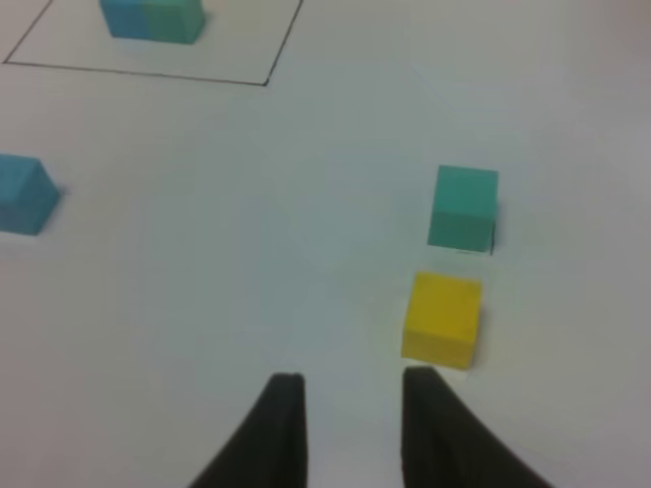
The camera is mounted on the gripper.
What is the distance between the yellow cube near (441, 320) and the teal-green cube near (464, 212), measured point to point? Give it in cm. A rough figure will do. Return JSON.
Answer: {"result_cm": 8}
To grasp the teal-green cube near (464, 212), what opening width is needed? Give it in cm. A rough figure will do. Return JSON.
Answer: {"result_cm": 4}
